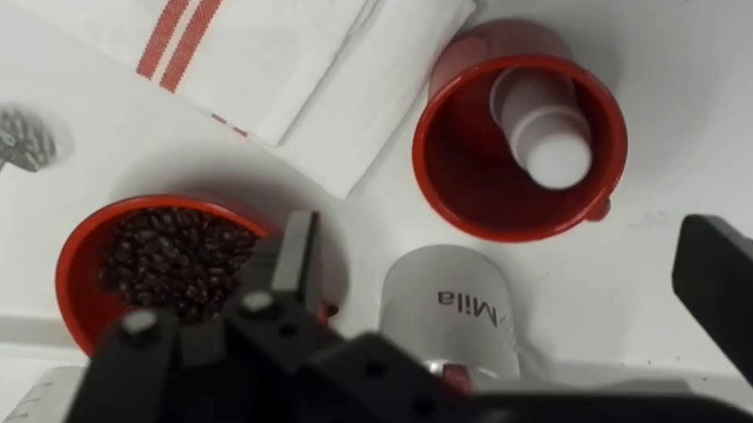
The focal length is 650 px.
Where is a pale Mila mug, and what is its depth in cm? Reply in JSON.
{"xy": [447, 298], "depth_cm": 36.6}
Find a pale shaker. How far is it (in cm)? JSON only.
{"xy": [553, 138], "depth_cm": 28.8}
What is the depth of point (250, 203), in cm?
41.2
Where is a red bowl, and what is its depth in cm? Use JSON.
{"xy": [84, 286], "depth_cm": 40.5}
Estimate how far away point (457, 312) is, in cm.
35.6
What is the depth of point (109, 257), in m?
0.404
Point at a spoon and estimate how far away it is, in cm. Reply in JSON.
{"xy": [13, 142], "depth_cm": 40.1}
